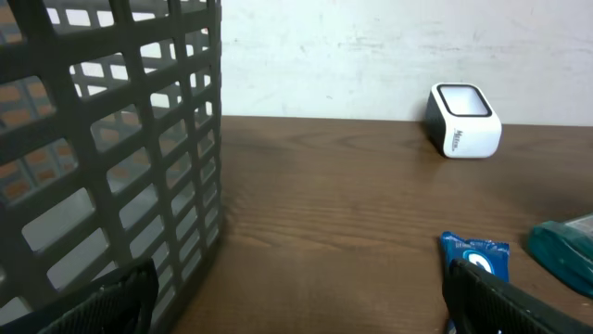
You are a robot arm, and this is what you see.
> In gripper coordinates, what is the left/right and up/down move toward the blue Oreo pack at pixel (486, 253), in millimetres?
179 mm to the right; 126 mm down
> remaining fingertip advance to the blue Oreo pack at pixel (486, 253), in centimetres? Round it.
15 cm
